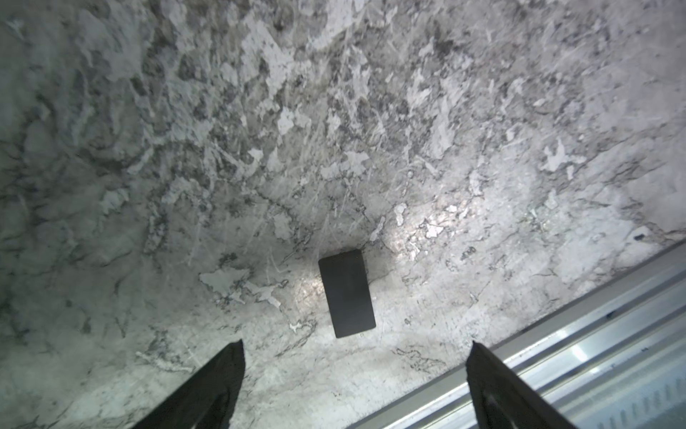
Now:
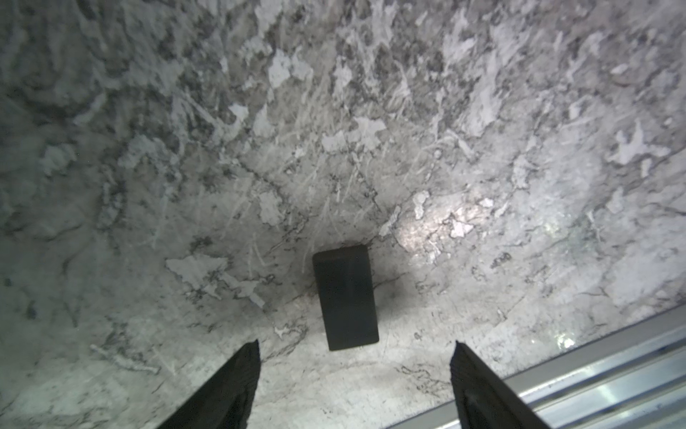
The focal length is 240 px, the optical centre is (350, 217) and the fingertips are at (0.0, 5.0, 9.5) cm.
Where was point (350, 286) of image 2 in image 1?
[349, 284]
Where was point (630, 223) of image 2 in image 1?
[565, 216]
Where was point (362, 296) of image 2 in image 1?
[360, 291]
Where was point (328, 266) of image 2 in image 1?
[331, 269]
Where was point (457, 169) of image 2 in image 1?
[426, 185]
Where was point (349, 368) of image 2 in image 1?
[353, 353]
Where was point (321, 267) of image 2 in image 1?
[325, 270]
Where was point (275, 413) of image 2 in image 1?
[292, 400]
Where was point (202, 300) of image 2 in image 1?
[229, 306]
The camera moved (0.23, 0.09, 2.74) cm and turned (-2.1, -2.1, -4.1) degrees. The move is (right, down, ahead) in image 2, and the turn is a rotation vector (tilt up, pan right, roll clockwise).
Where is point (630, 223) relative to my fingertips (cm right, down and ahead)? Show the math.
Same point in image 1: (565, 216)
Lens distortion: small
Without the rotation = (565, 216) rotated by (2.1, 2.1, 4.1) degrees = (581, 223)
Parallax in x = 581 - 630 = -49 px
Pixels from centre = 581 - 350 = 231 px
Depth = (focal length * move right - pixels from centre * move ahead) / parallax = (240 * 0.23 - 231 * 2.74) / (-49) = (55.2 - 632.94) / (-49) = -577.74 / (-49) = 11.8 cm
Right of the camera = (x - centre x) * depth / focal length = (630 - 350) * 11.8 / 240 = 13.8 cm
Down from the camera = (y - centre y) * depth / focal length = (223 - 217) * 11.8 / 240 = 0.3 cm
Offset = (right, down, depth) - fingertips = (13.8, 0.3, 11.8) - (0.0, 5.0, 9.5) = (13.8, -4.7, 2.3) cm
If I closed now, would that point be between the fingertips? no
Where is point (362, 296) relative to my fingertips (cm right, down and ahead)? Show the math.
Same point in image 1: (360, 291)
Lens distortion: small
Without the rotation = (360, 291) rotated by (2.1, 2.1, 4.1) degrees = (364, 282)
Parallax in y = 282 - 296 = -14 px
Pixels from centre = 282 - 217 = 65 px
Depth = (focal length * move down - pixels from centre * move ahead) / parallax = (240 * 0.09 - 65 * 2.74) / (-14) = (21.6 - 178.1) / (-14) = -156.5 / (-14) = 11.2 cm
Right of the camera: about 0.6 cm
Down from the camera: about 3.4 cm
Offset = (right, down, depth) - fingertips = (0.6, 3.4, 11.2) - (0.0, 5.0, 9.5) = (0.6, -1.6, 1.7) cm
If I closed now, would that point be between the fingertips? no
